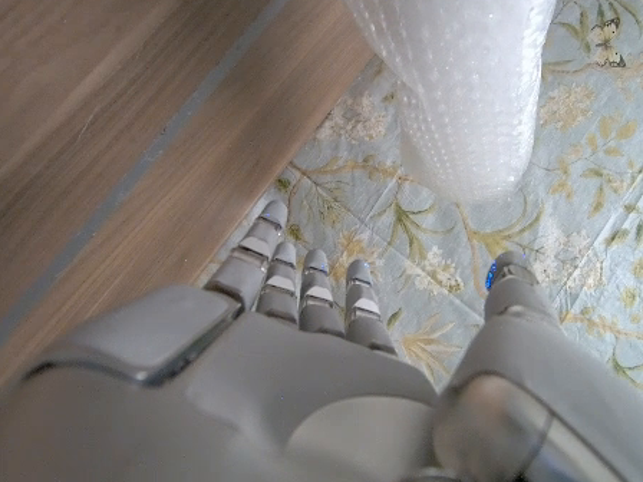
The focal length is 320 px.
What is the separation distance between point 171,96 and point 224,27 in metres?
0.076

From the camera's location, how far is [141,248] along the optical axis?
407 millimetres

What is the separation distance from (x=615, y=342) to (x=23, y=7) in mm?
747

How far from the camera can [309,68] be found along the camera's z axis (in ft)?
1.538

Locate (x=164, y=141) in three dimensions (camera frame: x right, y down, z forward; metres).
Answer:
(-0.151, -0.089, 0.340)

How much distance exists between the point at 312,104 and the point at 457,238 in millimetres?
316

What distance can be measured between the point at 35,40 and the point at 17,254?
15.8cm

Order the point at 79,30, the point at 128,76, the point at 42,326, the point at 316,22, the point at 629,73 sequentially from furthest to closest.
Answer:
the point at 629,73 → the point at 316,22 → the point at 42,326 → the point at 128,76 → the point at 79,30

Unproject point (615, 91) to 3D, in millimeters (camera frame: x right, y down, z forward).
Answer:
(483, -229, 482)

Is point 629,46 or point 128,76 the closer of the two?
point 128,76

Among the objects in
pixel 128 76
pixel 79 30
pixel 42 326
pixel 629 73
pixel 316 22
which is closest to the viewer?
pixel 79 30

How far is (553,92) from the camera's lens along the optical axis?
0.504m

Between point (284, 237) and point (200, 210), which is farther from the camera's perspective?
point (284, 237)

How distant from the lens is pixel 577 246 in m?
0.475

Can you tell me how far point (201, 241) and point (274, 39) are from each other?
0.281m

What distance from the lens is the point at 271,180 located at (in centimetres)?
57.9

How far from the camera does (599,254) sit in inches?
18.47

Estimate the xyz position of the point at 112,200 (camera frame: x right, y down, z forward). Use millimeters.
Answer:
(-195, -35, 332)

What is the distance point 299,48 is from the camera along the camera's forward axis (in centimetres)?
42.4

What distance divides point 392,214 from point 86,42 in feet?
1.379

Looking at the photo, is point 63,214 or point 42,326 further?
point 42,326

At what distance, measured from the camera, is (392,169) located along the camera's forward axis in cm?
55.3

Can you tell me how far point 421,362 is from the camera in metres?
0.518
